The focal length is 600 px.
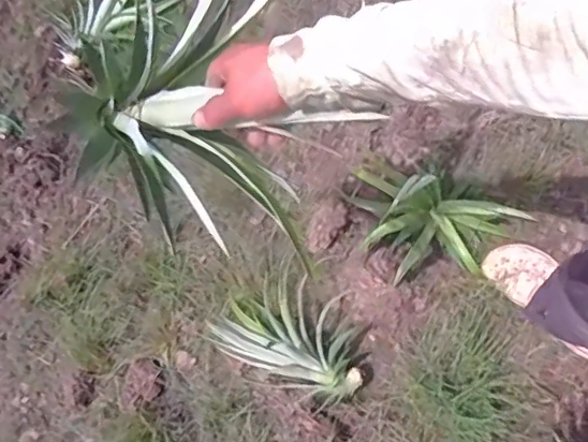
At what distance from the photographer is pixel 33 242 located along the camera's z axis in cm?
168.2

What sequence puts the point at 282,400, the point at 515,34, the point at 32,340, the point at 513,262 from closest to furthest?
the point at 515,34
the point at 513,262
the point at 282,400
the point at 32,340

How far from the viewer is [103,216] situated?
1587 mm

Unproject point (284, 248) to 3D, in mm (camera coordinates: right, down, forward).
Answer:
(-21, 64, 1414)

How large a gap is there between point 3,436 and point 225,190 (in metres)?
0.915

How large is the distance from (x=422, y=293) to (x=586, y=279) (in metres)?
0.561

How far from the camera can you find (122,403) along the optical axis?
1474mm

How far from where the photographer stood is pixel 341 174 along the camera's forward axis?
53.71 inches

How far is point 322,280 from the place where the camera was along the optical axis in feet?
4.354

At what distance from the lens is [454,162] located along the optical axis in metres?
1.278

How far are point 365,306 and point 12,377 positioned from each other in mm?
1029

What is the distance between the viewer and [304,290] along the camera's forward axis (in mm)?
1369

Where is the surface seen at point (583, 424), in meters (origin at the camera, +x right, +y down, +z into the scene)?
(0.535, 0.376, 1.117)

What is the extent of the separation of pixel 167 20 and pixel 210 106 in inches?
45.80

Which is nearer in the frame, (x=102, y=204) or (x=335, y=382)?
(x=335, y=382)

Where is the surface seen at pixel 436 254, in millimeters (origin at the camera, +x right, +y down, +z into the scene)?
(320, 76, 1358)

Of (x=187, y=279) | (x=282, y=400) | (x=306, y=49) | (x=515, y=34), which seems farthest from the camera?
(x=187, y=279)

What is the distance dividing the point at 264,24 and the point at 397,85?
1.206 m

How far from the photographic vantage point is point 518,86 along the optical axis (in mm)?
391

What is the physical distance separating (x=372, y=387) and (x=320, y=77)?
96.1 centimetres

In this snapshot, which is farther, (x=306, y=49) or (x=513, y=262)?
(x=513, y=262)

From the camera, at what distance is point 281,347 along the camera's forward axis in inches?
47.90

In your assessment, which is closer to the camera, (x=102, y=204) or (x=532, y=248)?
(x=532, y=248)
